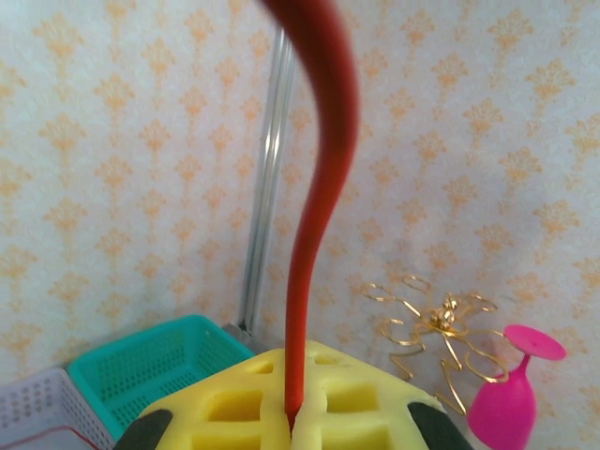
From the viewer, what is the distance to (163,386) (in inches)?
27.84

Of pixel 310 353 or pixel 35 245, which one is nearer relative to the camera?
pixel 310 353

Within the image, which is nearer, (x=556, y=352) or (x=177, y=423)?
(x=177, y=423)

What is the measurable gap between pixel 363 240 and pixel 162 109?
0.445 m

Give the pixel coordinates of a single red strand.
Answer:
(319, 187)

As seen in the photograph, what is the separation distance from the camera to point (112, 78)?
537 mm

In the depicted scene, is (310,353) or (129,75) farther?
(129,75)

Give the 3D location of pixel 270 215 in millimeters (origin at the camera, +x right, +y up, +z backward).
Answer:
(-59, 25, -878)

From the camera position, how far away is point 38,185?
50.8 cm

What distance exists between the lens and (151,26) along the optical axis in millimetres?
554

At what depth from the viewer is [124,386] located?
0.663 meters

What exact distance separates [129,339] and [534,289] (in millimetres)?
694

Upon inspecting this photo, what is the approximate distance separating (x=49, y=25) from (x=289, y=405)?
57.5cm

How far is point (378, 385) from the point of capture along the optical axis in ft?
0.228

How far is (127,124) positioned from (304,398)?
60.6cm

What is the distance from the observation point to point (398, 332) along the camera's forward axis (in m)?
0.736

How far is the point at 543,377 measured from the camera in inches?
23.18

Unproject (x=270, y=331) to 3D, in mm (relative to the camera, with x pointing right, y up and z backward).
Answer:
(-65, -274, -956)
